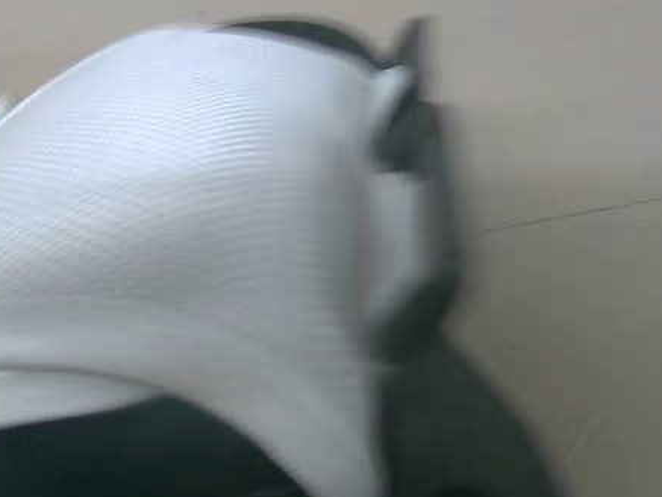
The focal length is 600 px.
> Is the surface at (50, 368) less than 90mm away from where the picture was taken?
yes
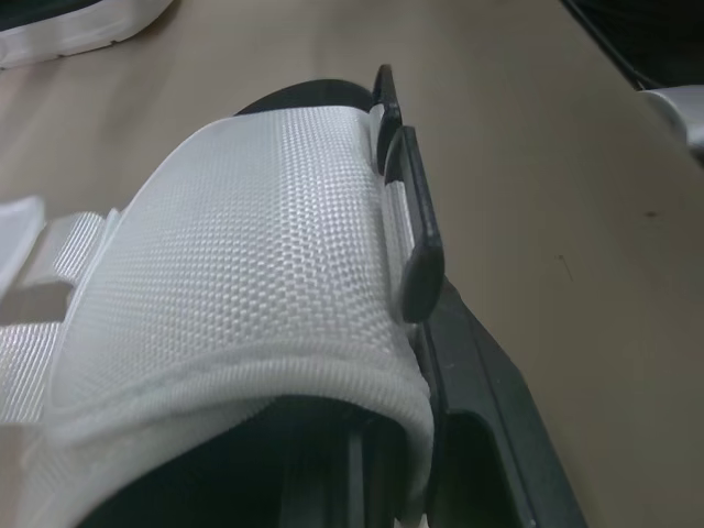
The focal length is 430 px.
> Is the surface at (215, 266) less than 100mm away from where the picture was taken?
yes
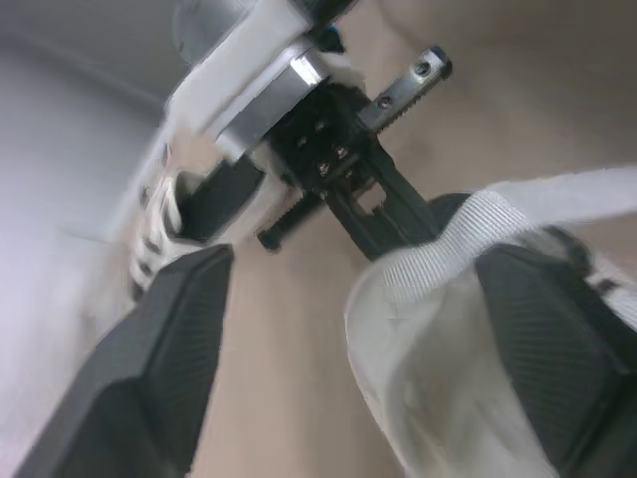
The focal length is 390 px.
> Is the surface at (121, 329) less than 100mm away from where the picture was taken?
yes
